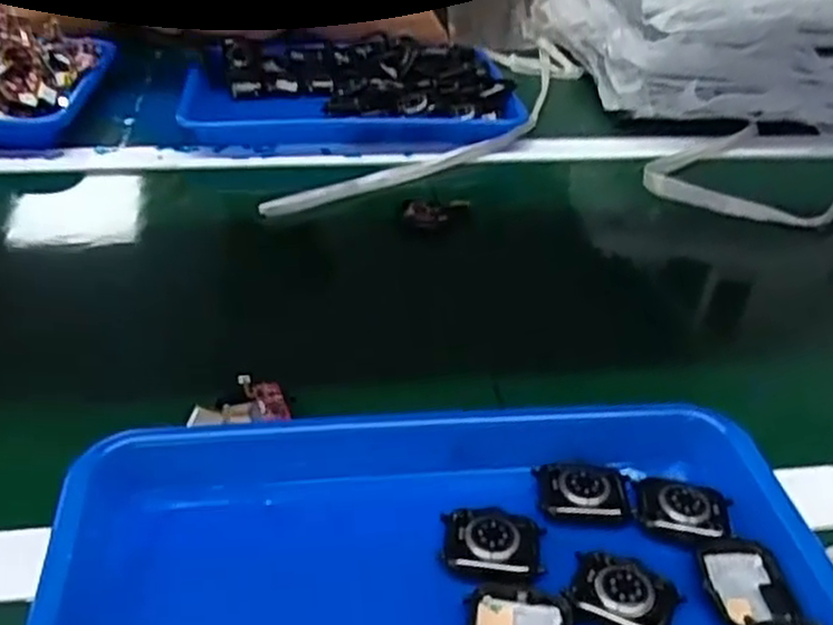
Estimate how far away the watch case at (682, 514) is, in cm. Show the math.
Opposite edges: (636, 503), (730, 521)
Physical size ~ 4.5 cm
Apparent size = sqrt((730 - 636)**2 + (521 - 503)**2) = 96 px
Focal length ~ 800 px
Distance from the camera = focal length * physical size / apparent size = 800 * 4.5 / 96 = 37.5 cm
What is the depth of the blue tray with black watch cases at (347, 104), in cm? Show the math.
Opposite edges: (179, 102), (521, 102)
Physical size ~ 35.8 cm
Apparent size = 521 - 179 = 342 px
Distance from the camera = focal length * physical size / apparent size = 800 * 35.8 / 342 = 83.7 cm
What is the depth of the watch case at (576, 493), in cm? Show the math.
Opposite edges: (537, 490), (627, 494)
Physical size ~ 4.3 cm
Apparent size = sqrt((627 - 537)**2 + (494 - 490)**2) = 90 px
Distance from the camera = focal length * physical size / apparent size = 800 * 4.3 / 90 = 38.2 cm
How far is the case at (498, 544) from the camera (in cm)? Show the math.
Opposite edges: (442, 544), (540, 544)
Physical size ~ 4.4 cm
Apparent size = 540 - 442 = 98 px
Distance from the camera = focal length * physical size / apparent size = 800 * 4.4 / 98 = 35.9 cm
